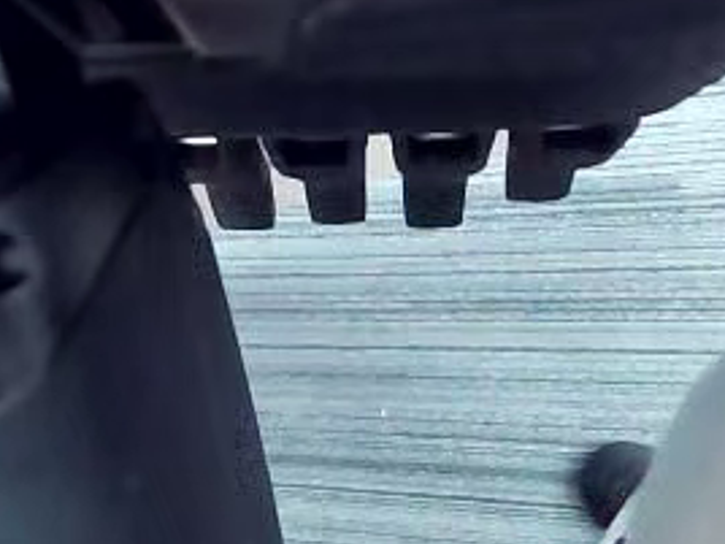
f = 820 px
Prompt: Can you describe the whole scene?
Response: A large dark shape with a row of four stubby, tooth-like parts hangs across the top, and another dark form fills the left side. Behind them is a pale blue-grey surface covered in thin streaks. A small dark rounded shape and a smooth pale shape sit at the lower right.

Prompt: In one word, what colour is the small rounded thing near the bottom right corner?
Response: Black

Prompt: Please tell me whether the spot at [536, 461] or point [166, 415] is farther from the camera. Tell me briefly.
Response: the spot at [536, 461]

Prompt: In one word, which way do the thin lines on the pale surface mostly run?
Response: Horizontally

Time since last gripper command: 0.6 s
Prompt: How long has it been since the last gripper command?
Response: It has been 0.6 seconds since the last gripper command.

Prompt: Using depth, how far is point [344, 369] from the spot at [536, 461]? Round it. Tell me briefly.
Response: Best guess: 17 centimetres.

